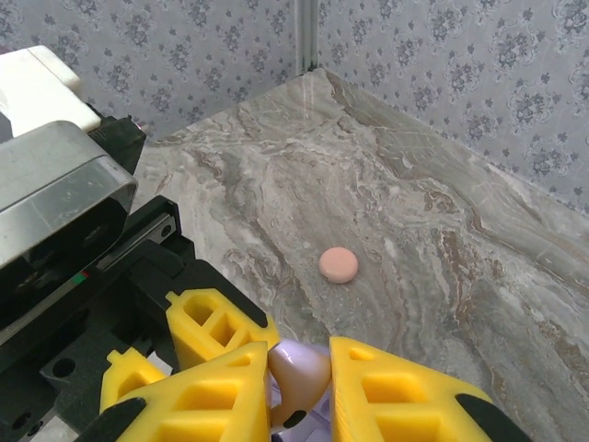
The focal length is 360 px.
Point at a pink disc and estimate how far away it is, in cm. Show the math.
Pixel: (338, 262)
Edge pixels: (319, 265), (357, 265)
Size in pixels = 357 − 319 = 38 px
Physical size ≈ 4.7 cm
Depth = focal length × physical size / size in pixels = 360 × 4.7 / 38 = 44.5 cm
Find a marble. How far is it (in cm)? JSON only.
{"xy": [469, 287], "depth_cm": 44.9}
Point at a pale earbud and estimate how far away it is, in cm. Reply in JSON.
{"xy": [299, 367], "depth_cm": 8.3}
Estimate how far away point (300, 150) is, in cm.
62.9
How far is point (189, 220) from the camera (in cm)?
53.3
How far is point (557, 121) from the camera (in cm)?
50.4
